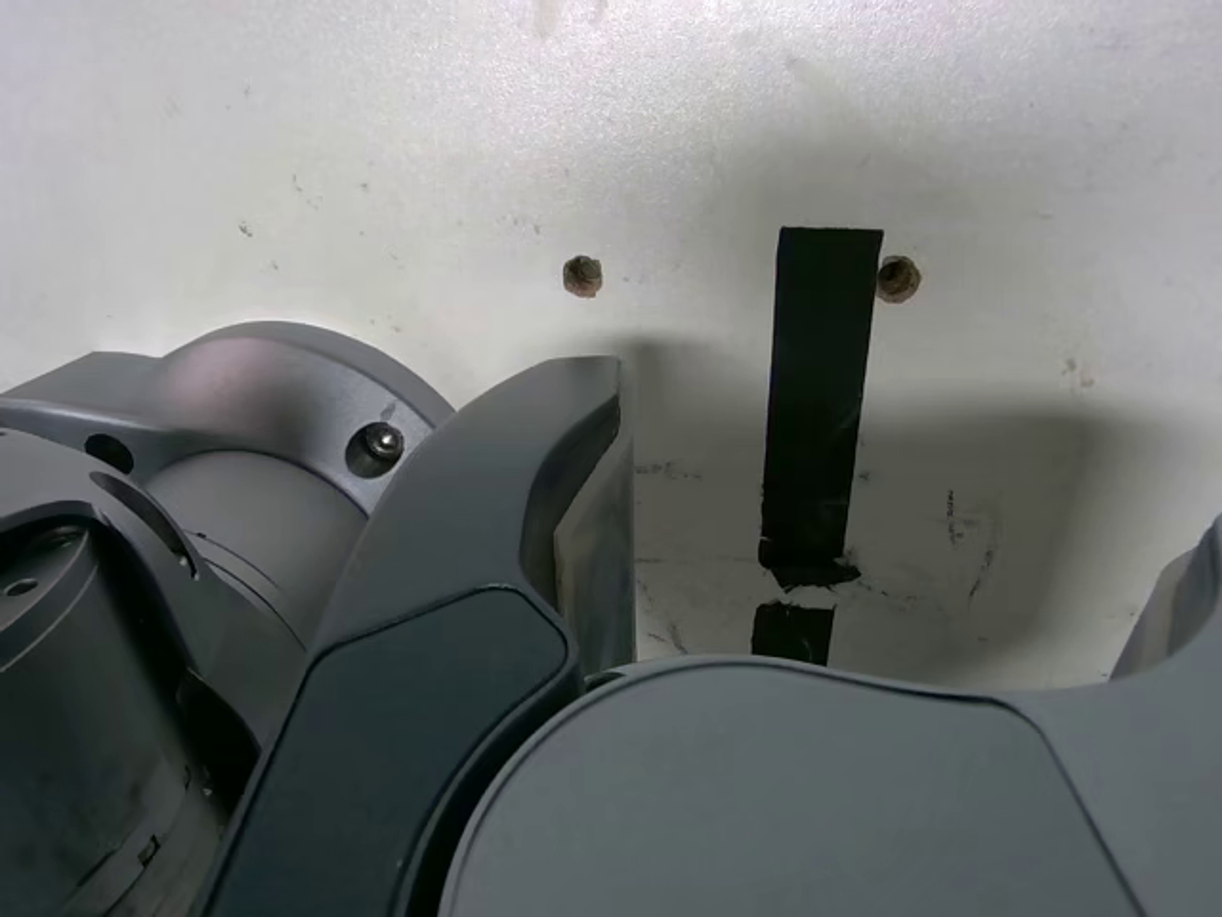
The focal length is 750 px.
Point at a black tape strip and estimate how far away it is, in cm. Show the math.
Pixel: (825, 266)
Opposite edges: (769, 406), (859, 411)
Size in the image = sqrt((859 - 769)**2 + (411 - 406)**2) = 90 px
Actual size ~ 1.9 cm
Distance = focal length * actual size / size in the image = 750 * 1.9 / 90 = 15.8 cm
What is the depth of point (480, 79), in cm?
14.3
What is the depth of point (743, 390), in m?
0.166
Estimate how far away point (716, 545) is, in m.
0.187
